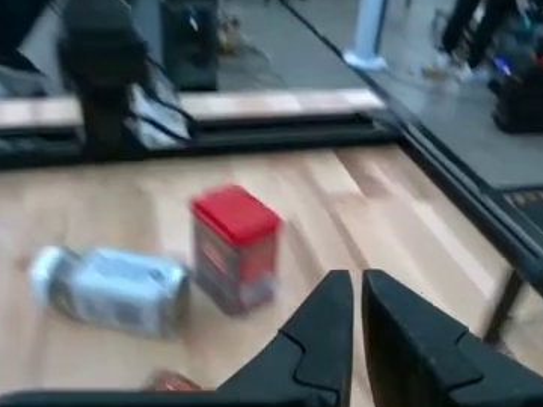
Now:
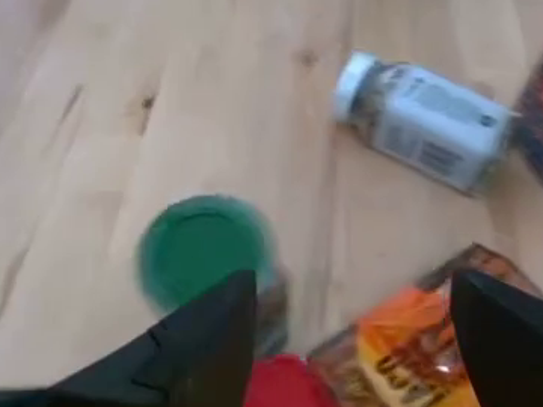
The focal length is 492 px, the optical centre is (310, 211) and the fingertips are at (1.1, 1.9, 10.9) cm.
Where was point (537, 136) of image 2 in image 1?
[212, 279]
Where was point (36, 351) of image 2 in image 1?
out of view
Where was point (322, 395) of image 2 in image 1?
out of view
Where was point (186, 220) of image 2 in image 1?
out of view
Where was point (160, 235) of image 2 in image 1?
out of view
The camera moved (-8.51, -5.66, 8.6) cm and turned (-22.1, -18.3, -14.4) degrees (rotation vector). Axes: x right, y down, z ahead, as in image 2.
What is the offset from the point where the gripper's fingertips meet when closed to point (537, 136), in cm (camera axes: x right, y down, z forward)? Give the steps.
Match in image 1: (212, 279)
Lens distortion: small
Corrected for the turn = (212, 279) rotated by (22.1, 18.3, 14.4) degrees = (381, 80)
Shift in x = 381 - 537 = -156 px
Pixels from centre = 381 - 310 = 71 px
Depth = (focal length * move right - pixels from centre * move ahead) / shift = (492 * (-8.51) - 71 * 8.6) / (-156) = (-4186.92 - 610.6) / (-156) = -4797.52 / (-156) = 30.8 cm
Right of the camera = (x - centre x) * depth / focal length = (537 - 310) * 30.8 / 492 = 14.2 cm
Down from the camera = (y - centre y) * depth / focal length = (136 - 211) * 30.8 / 492 = -4.7 cm
Offset = (right, down, depth) - fingertips = (14.2, -4.7, 30.8) - (1.1, 1.9, 10.9) = (13.1, -6.6, 19.9) cm
Would closing now pinch that exact spot? no
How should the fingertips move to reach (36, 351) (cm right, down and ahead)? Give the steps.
Match in image 1: out of view, so can't triangulate
Depth by eye ~ 24.3 cm
Right of the camera = (x - centre x) * depth / focal length = (36 - 310) * 24.3 / 492 = -13.5 cm
Down from the camera = (y - centre y) * depth / focal length = (351 - 211) * 24.3 / 492 = 6.9 cm
Offset = (right, down, depth) - fingertips = (-13.5, 6.9, 24.3) - (1.1, 1.9, 10.9) = (-14.6, 5.0, 13.4) cm
Would closing now pinch that exact spot? no
